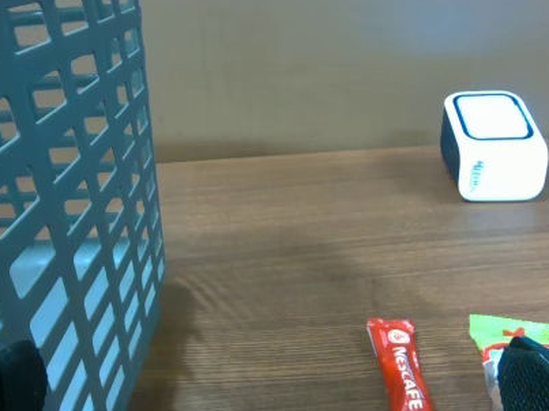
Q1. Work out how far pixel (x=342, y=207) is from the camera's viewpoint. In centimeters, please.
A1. About 49cm.

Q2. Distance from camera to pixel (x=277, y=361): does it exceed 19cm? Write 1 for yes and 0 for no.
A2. 1

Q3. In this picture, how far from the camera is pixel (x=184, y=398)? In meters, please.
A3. I'd say 0.29m.

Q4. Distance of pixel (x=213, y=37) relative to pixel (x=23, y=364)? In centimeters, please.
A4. My estimate is 53cm.

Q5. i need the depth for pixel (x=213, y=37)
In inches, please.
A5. 22in, roughly.

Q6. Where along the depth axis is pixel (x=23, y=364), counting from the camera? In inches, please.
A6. 3in or so.

